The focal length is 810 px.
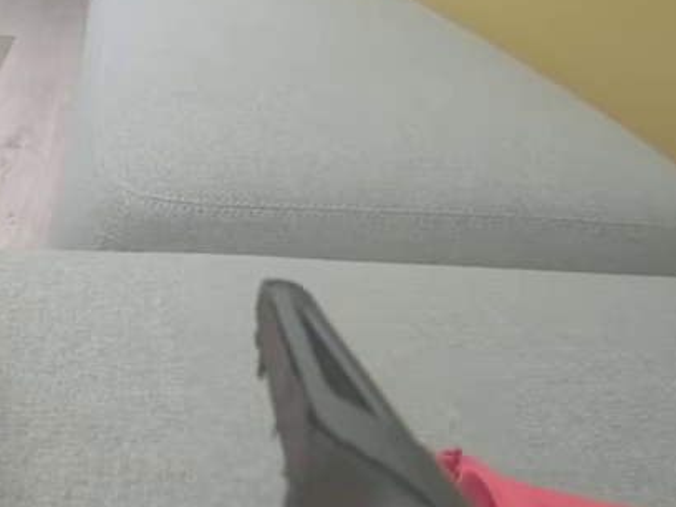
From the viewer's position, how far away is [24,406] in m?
0.317

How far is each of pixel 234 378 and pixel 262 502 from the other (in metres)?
0.074

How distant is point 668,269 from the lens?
744 mm

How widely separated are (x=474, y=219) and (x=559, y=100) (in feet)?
1.097

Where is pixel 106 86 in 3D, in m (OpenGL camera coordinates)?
(-0.244, 0.182, -0.849)

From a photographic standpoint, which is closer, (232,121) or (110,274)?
(110,274)

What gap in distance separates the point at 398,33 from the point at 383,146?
1.431ft

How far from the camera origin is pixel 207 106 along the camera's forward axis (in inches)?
29.54

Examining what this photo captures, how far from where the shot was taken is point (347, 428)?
85 millimetres

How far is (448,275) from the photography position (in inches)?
19.91

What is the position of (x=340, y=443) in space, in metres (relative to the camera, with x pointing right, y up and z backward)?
(0.000, -0.019, -0.084)

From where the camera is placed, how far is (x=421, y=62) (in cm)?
96.6

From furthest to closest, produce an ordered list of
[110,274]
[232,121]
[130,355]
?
[232,121]
[110,274]
[130,355]

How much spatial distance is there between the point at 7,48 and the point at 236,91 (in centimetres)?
163.5

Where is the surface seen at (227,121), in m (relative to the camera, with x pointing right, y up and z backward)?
(-0.096, 0.118, -0.726)

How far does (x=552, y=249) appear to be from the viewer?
27.90 inches

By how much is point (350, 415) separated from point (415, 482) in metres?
0.010

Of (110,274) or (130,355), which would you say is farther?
(110,274)

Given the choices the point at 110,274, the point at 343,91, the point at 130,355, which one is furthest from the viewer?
the point at 343,91

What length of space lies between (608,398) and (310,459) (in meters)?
0.337

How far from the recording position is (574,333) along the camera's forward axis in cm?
45.3

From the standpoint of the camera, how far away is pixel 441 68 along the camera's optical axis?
951 mm
